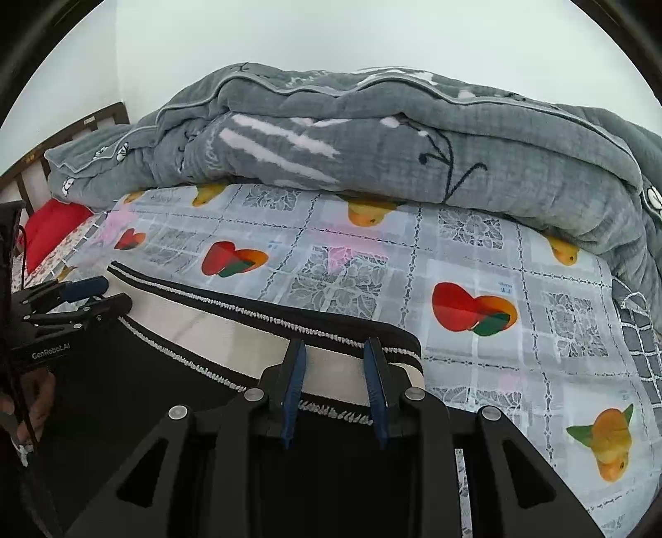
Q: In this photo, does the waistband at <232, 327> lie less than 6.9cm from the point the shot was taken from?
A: no
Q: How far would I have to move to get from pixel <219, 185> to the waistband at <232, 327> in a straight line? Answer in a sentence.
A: distance from pixel <219, 185> to the waistband at <232, 327> is roughly 29.2cm
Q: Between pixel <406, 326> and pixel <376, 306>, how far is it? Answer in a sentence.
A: Measured in 3D, the distance from pixel <376, 306> to pixel <406, 326> is 3.0cm.
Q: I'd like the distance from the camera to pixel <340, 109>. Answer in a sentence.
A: The depth of pixel <340, 109> is 24.1cm.
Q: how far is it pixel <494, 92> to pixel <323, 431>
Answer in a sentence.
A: The distance separating pixel <494, 92> and pixel <323, 431> is roughly 34.4cm.
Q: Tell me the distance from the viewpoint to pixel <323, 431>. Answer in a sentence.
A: The camera sees pixel <323, 431> at a depth of 10.5cm.
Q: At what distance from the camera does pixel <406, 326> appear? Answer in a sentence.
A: Pixel <406, 326> has a depth from the camera of 18.7cm.
